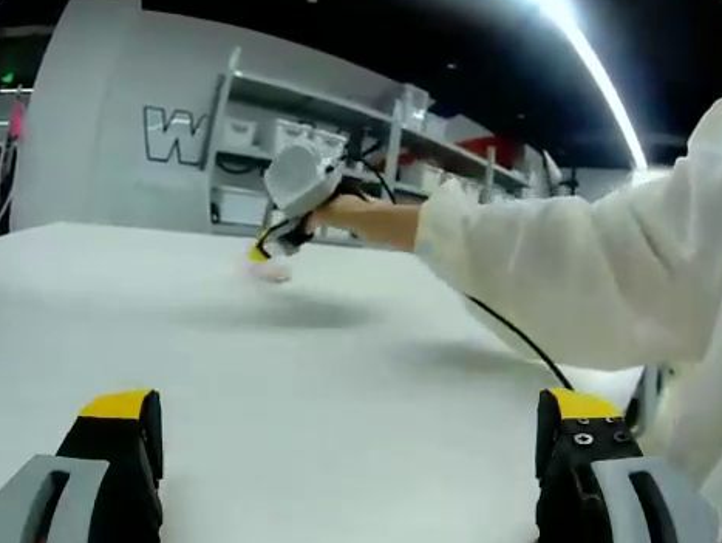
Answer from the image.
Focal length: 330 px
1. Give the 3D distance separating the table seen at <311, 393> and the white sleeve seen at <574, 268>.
0.22 m
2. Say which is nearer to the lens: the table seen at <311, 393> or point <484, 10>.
the table seen at <311, 393>
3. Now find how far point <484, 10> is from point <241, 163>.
2.63 m
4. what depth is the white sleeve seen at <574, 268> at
0.23 m
